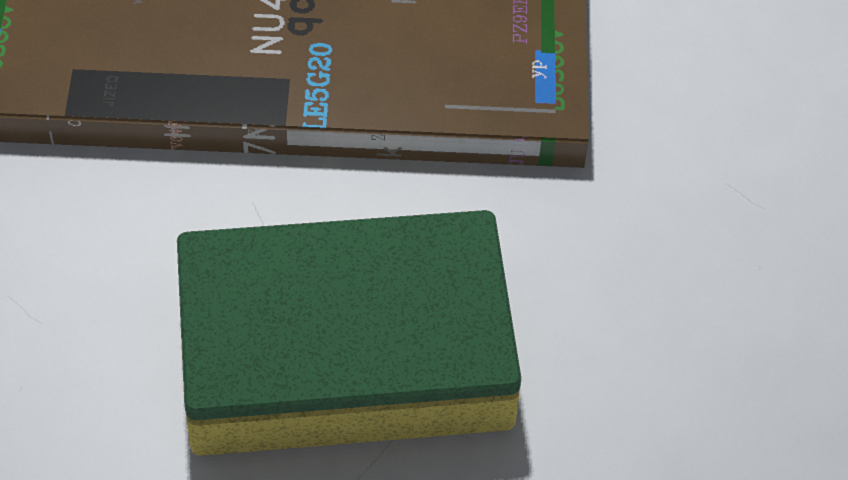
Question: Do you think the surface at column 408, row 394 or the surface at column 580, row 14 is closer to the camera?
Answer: the surface at column 408, row 394

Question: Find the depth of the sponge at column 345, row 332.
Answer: 55.1cm

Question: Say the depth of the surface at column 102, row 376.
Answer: 57.2cm

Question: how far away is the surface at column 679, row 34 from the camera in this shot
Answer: 65.5cm

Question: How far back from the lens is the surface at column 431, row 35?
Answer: 63.3cm

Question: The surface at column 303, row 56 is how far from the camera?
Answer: 62.6cm

